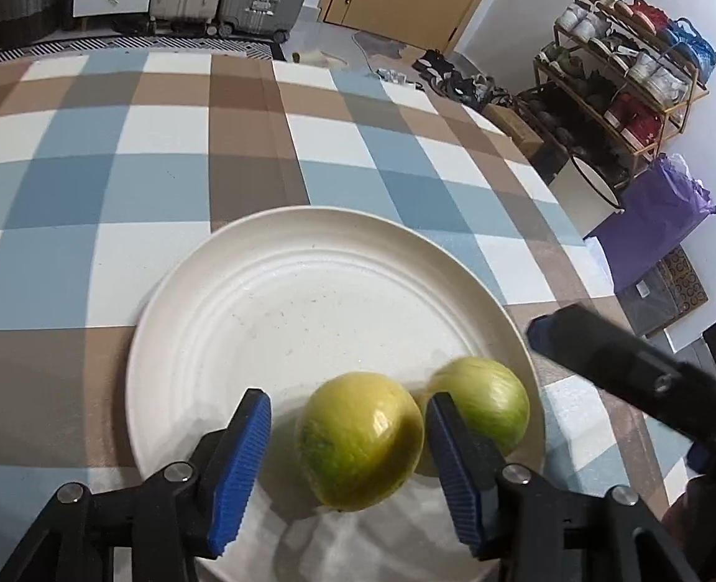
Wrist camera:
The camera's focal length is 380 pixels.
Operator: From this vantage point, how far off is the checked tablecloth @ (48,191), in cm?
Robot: 19.7 cm or so.
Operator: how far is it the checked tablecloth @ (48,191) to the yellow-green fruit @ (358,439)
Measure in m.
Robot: Looks like 0.260 m.
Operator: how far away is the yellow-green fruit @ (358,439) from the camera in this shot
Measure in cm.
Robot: Close to 12.9 cm.
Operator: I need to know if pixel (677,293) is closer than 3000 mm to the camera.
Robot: Yes.
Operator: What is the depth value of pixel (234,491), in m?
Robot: Maybe 0.075 m.
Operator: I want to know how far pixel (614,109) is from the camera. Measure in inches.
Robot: That's 48.2 in.
